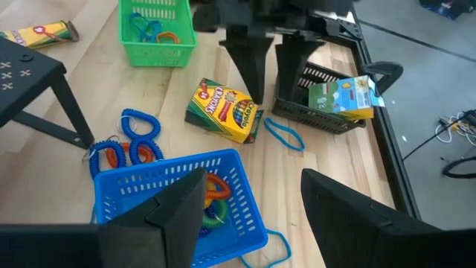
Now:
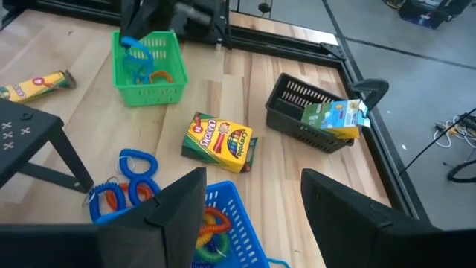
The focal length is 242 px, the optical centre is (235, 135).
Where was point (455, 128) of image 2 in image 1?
[458, 124]
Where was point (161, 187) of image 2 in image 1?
[162, 151]
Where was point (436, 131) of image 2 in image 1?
[438, 125]
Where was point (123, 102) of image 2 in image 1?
[128, 60]
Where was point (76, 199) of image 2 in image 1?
[76, 154]
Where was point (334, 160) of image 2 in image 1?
[339, 142]
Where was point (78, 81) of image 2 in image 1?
[81, 34]
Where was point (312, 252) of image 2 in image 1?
[308, 227]
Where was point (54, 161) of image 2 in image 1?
[54, 113]
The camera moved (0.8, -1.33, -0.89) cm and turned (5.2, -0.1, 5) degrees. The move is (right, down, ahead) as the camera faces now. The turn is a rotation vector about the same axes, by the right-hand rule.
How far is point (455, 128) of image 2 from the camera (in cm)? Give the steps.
Same point in image 1: (458, 124)
Lens distortion: small
With the camera's turn undone = (458, 124) rotated by (-5.2, 0.1, -5) degrees = (457, 127)
Parallax in x = 457 - 455 = 2 px, too small to triangulate
Depth: about 201.5 cm
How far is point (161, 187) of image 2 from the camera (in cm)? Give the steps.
Same point in image 1: (162, 151)
Lens distortion: small
With the camera's turn undone = (162, 151) rotated by (-5.2, 0.1, -5) degrees = (164, 180)
Parallax in y = 180 - 187 = -7 px, too small to triangulate
Depth: about 33.2 cm
